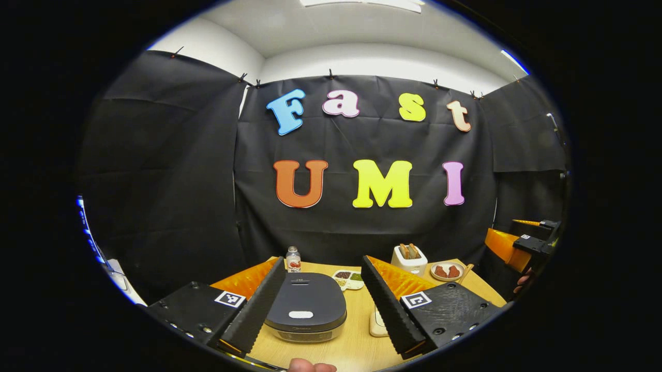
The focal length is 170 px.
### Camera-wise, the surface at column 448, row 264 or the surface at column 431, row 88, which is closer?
The surface at column 448, row 264.

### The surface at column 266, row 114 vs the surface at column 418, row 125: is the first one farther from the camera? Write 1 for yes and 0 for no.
1

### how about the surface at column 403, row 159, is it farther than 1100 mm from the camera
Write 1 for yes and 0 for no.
0

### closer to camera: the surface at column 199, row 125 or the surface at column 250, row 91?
The surface at column 199, row 125.

